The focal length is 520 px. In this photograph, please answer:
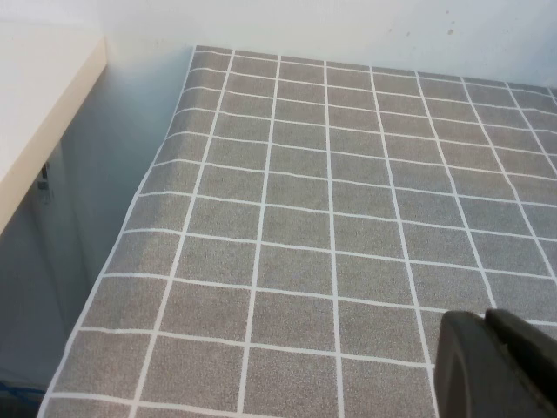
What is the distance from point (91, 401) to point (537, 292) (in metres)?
0.274

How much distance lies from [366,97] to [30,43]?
34.6 cm

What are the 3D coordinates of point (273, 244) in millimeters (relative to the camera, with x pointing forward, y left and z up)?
(348, 1, -19)

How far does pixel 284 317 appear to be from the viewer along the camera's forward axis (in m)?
0.302

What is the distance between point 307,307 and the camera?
30.9cm

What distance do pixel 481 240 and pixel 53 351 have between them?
741 millimetres

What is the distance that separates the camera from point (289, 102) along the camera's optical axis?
505 mm

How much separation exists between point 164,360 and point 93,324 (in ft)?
0.149

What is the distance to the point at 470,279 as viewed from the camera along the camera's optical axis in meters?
0.344

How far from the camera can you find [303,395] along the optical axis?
0.871 feet

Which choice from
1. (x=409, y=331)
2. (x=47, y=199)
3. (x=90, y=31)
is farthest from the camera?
(x=47, y=199)

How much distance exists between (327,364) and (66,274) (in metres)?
0.574

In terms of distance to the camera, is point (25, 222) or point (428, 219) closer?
point (428, 219)

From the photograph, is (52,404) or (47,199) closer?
(52,404)

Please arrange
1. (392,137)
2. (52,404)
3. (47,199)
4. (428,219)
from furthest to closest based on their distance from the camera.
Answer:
(47,199) → (392,137) → (428,219) → (52,404)

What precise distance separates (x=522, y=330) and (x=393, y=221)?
0.287 m

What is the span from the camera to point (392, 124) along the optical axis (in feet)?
1.626

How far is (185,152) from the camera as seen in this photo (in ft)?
1.373

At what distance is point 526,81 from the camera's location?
60.1 cm

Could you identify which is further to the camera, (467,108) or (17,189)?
(467,108)

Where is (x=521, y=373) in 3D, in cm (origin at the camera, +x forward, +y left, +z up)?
(8.4, -3.9, -2.5)

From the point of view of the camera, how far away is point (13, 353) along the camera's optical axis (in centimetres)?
88.2

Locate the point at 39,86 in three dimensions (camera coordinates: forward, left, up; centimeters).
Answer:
(47.5, 21.1, 11.6)
